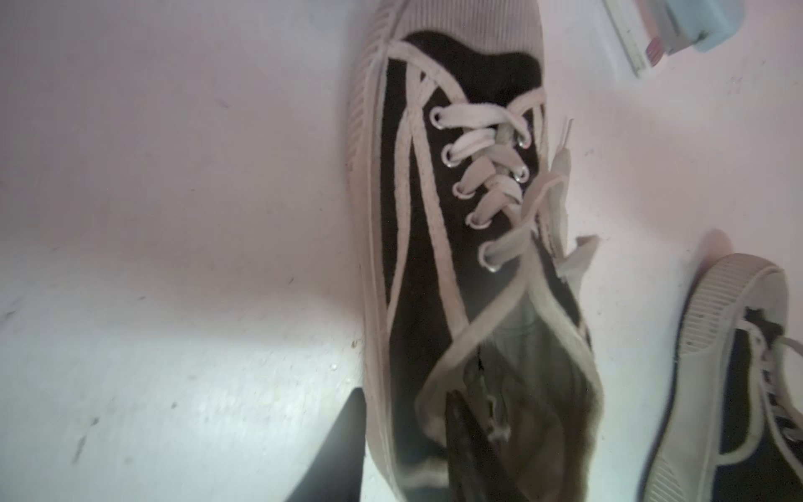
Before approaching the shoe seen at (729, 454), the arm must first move 24.0 centimeters to the right and 13.2 centimeters down.
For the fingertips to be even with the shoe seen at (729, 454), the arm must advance 5.7 centimeters.
